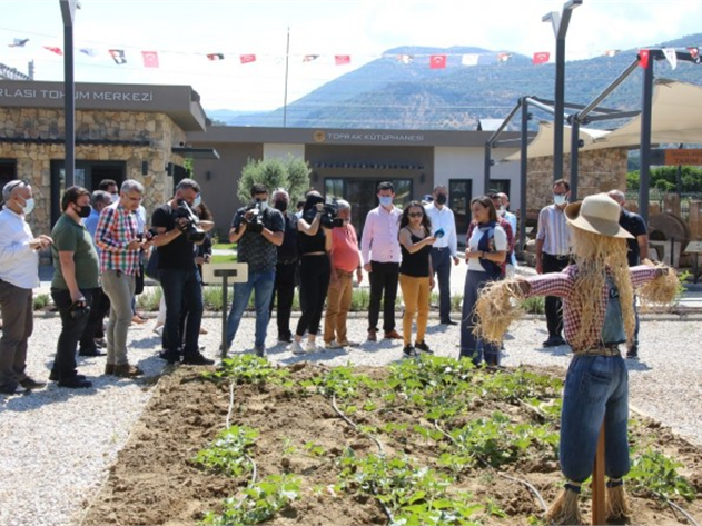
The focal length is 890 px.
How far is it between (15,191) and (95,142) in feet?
39.4

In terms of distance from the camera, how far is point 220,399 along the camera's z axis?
24.8 feet

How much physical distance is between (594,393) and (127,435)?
371 cm

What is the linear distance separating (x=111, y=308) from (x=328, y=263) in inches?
104

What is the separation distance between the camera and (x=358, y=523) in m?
4.72

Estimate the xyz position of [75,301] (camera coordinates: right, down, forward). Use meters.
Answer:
(-2.49, 0.35, 8.05)

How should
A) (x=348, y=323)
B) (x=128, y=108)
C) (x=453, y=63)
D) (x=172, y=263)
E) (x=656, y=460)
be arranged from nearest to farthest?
(x=656, y=460)
(x=172, y=263)
(x=348, y=323)
(x=128, y=108)
(x=453, y=63)

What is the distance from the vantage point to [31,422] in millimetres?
7114

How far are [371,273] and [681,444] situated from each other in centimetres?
516

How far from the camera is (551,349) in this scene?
10.9 meters

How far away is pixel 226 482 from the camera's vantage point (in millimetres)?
5329

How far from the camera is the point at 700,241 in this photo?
17280mm

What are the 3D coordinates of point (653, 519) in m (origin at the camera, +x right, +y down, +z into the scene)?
(1.67, 1.42, 4.96)

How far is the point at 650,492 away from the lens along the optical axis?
17.4ft

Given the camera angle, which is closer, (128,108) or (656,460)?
(656,460)

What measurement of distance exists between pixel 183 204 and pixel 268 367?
74.4 inches

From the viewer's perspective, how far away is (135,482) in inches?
212

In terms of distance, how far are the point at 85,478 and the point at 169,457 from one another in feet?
1.80

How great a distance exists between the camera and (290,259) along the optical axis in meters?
10.6

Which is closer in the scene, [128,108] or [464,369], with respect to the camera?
[464,369]

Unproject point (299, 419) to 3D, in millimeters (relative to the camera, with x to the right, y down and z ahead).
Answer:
(-391, 1198, 6830)

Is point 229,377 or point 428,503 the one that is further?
point 229,377

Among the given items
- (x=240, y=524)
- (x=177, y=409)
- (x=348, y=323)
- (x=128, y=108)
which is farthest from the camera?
(x=128, y=108)
